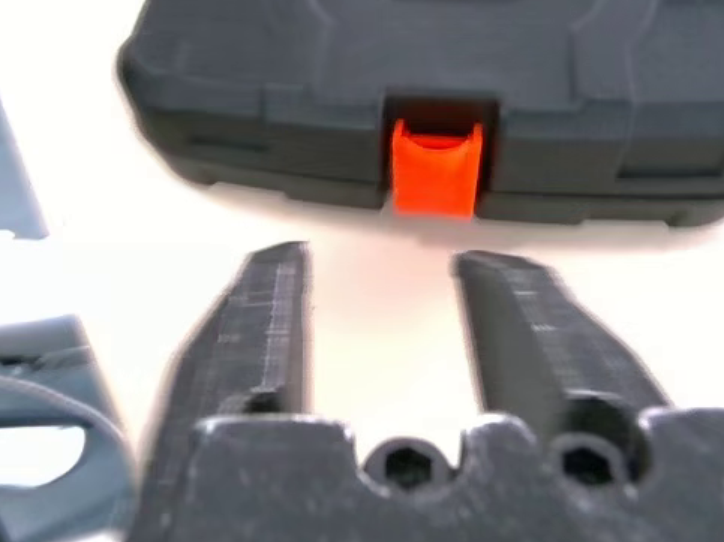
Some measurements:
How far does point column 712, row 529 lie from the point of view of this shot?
52 millimeters.
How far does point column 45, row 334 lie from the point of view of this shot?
451 millimeters.
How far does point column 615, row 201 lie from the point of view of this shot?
205 millimeters.
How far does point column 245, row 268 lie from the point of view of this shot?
89 millimeters.
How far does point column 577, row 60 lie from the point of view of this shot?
185 millimeters.
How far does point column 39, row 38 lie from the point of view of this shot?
299 millimeters.
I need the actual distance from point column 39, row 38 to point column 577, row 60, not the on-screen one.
267 millimeters.
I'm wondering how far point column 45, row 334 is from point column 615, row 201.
417 millimeters.
